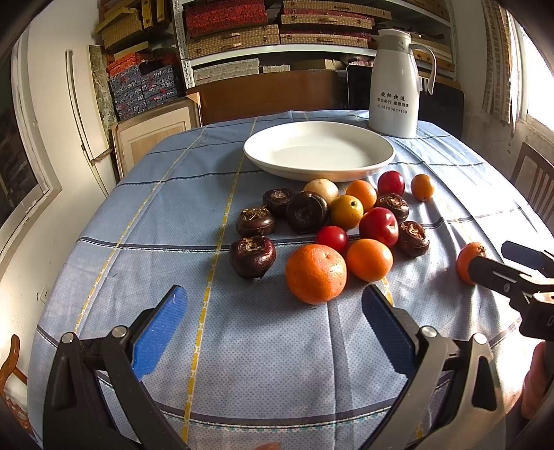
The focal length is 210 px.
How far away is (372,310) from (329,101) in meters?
1.311

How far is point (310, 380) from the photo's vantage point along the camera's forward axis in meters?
0.116

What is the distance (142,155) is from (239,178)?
117.5cm

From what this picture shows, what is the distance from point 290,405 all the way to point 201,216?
0.232m

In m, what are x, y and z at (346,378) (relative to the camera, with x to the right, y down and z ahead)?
(0.050, 0.103, 0.113)

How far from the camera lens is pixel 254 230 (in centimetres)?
21.2

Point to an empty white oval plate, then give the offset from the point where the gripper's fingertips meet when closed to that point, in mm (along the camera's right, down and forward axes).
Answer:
(318, 152), offset (82, -173, 236)

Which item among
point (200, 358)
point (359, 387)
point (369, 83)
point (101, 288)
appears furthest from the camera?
point (369, 83)

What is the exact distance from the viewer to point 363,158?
0.337 m

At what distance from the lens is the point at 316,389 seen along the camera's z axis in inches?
4.33

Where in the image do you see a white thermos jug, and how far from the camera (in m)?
[396,83], 0.360 m

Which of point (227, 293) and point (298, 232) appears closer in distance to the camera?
point (227, 293)

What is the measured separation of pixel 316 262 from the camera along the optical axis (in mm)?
145

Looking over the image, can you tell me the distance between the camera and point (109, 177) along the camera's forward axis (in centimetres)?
111.1

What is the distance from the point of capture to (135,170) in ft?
1.393

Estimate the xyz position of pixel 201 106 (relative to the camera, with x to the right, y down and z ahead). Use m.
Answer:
(-0.432, -0.723, 1.066)

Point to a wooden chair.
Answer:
(533,177)

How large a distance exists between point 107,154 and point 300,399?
1.608 m

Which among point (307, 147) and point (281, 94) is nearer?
point (307, 147)

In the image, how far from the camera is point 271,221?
0.719 feet

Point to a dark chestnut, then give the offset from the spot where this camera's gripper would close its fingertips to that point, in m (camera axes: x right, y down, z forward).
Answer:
(252, 255), offset (-0.018, -0.011, 0.050)
